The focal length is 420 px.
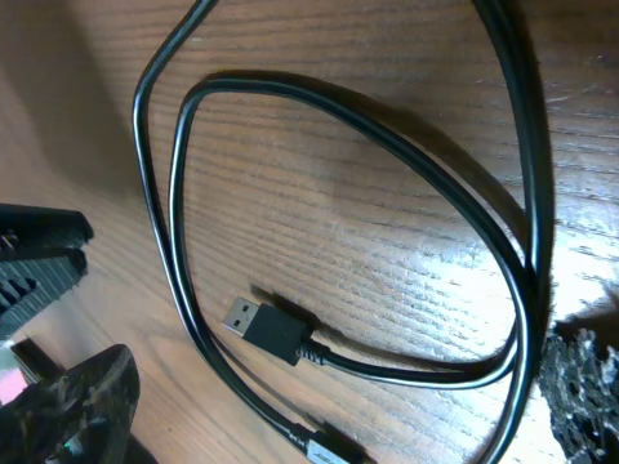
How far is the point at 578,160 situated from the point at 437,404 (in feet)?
0.258

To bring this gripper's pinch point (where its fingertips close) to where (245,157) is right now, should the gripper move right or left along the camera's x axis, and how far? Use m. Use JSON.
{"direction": "left", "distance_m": 0.026}

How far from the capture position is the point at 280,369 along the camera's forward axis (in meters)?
0.169

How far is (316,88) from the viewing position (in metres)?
0.106

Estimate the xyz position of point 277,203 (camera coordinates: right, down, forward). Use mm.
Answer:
(-10, -9, 132)

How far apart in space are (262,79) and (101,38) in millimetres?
89

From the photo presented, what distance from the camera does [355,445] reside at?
0.506ft

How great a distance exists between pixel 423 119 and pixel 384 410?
9.5cm

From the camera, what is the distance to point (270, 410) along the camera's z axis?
179 millimetres

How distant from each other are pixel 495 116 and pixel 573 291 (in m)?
0.039

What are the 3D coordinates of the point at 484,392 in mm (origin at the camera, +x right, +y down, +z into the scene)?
(46, 42, 107)

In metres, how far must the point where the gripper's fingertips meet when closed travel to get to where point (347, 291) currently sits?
0.036

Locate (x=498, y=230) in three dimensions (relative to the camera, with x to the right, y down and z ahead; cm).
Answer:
(4.0, 0.0, 8.7)

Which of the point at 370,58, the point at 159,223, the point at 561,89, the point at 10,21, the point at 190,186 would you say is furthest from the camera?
the point at 10,21

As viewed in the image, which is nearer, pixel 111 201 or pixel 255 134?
pixel 255 134

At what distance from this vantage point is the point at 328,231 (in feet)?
0.402

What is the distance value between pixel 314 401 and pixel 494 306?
0.299ft

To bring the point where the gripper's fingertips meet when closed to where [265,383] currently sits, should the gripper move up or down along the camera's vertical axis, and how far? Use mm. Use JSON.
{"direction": "down", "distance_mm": 30}

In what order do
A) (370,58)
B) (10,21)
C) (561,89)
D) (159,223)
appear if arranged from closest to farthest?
(561,89)
(370,58)
(159,223)
(10,21)

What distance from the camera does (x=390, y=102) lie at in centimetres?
9.4

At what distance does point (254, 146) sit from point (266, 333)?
6.3 cm

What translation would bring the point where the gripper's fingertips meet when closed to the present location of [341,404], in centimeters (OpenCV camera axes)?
(0.6, 2.8, 5.5)

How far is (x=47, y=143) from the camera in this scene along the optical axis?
0.793 feet

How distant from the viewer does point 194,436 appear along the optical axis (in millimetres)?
268

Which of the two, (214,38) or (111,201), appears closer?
(214,38)

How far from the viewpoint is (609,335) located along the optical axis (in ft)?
0.264
